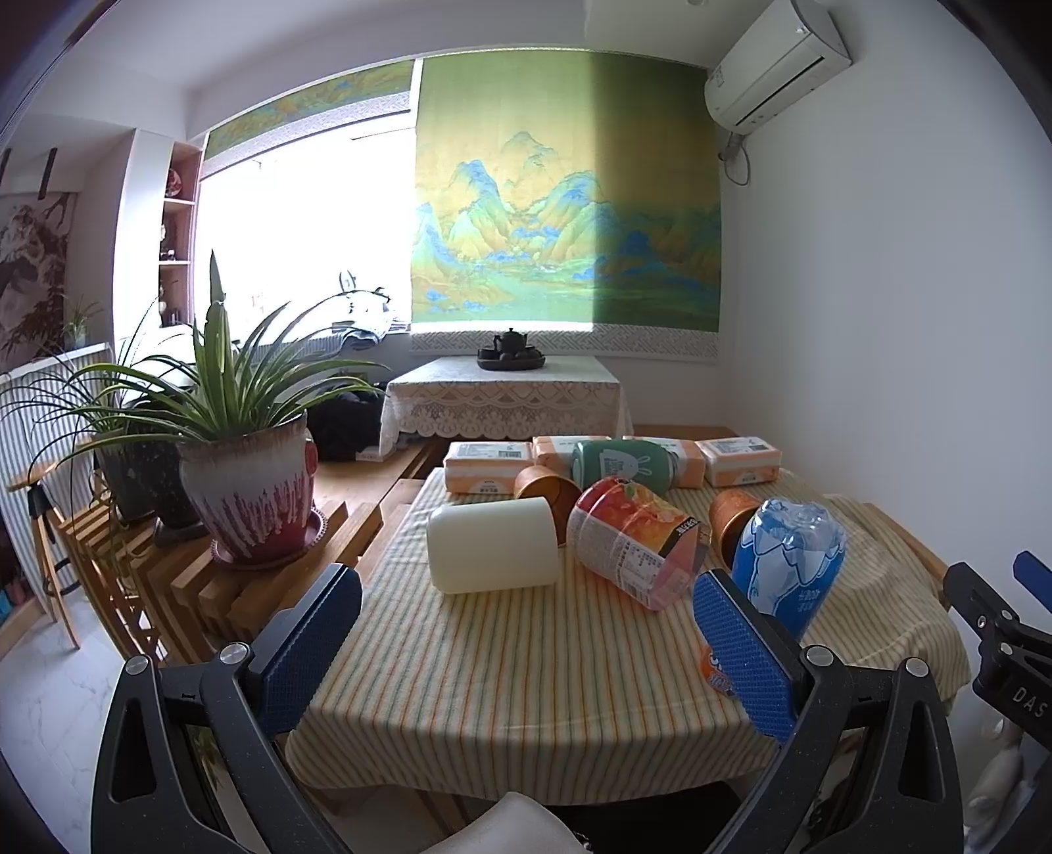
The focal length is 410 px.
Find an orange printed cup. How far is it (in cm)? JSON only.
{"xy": [636, 552], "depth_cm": 28.3}
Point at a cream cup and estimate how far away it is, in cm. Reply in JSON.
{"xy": [490, 554], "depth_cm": 29.9}
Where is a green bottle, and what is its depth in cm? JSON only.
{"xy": [618, 462], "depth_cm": 44.2}
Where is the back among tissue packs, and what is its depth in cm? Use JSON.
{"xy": [486, 462], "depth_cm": 49.6}
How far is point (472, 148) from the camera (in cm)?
151.5
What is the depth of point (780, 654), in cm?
6.4
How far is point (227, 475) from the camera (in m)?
0.293
